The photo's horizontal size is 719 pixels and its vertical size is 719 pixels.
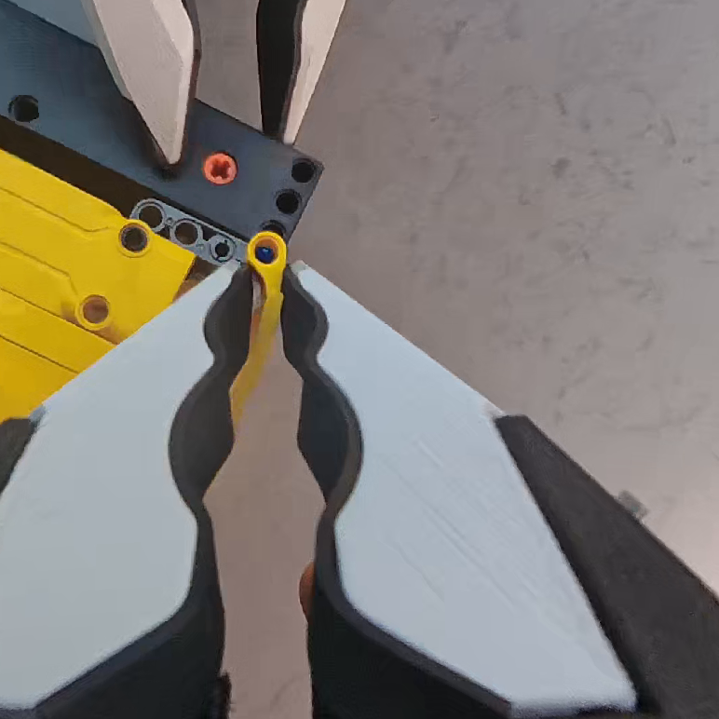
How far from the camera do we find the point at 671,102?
218 mm

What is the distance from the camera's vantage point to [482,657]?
0.227ft

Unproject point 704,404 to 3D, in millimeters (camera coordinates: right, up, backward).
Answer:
(96, -12, -228)

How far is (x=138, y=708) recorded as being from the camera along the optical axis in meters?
0.07

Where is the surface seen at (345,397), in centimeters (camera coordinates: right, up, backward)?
(-0.3, -0.5, -9.9)

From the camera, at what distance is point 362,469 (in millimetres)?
88

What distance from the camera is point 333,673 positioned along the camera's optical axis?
3.00 inches

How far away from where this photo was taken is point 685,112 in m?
0.22

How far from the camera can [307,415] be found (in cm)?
11.0

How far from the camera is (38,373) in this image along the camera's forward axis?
0.14m

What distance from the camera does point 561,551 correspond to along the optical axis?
8.0 cm
